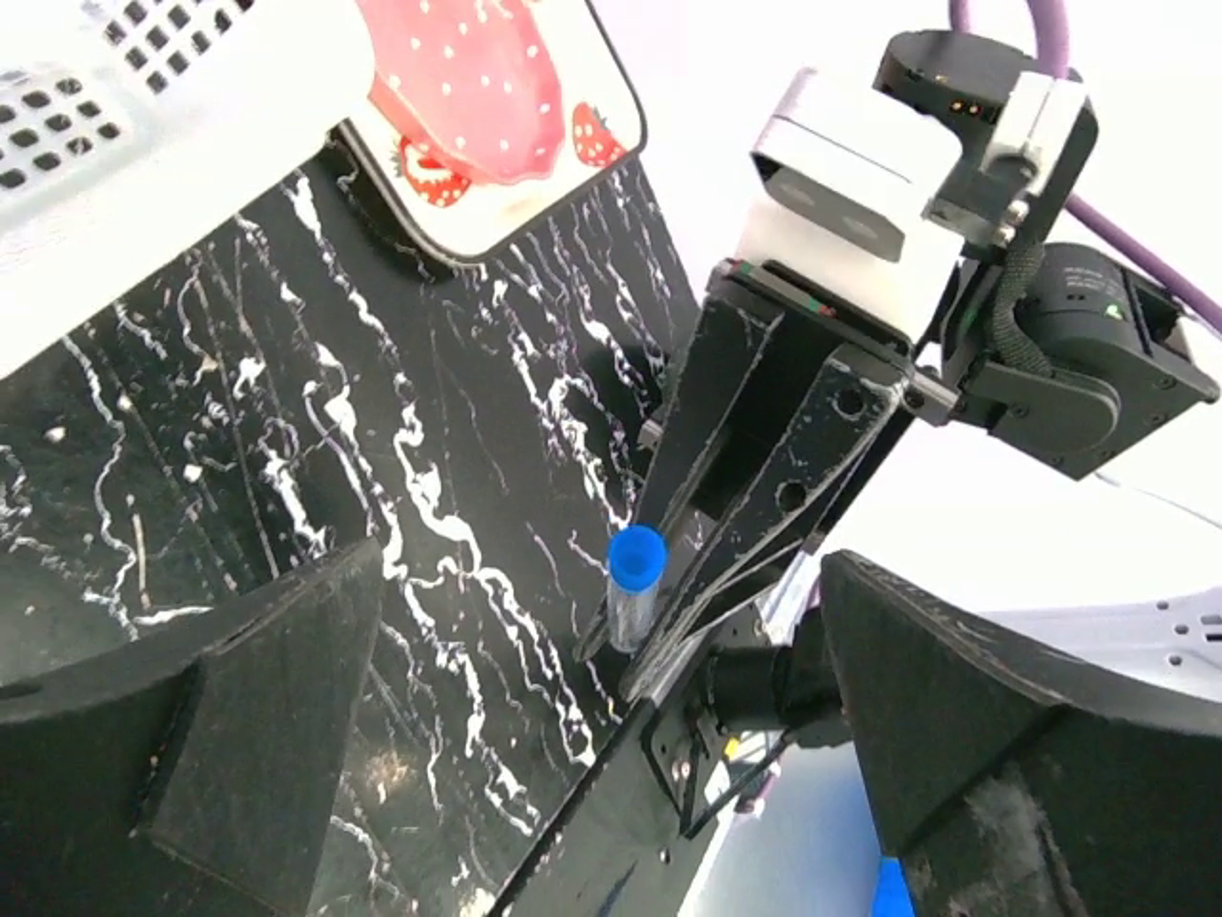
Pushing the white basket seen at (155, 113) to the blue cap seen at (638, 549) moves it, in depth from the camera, closer
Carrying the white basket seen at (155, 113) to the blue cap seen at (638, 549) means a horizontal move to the right in the frame.
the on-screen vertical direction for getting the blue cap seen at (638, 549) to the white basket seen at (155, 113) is up
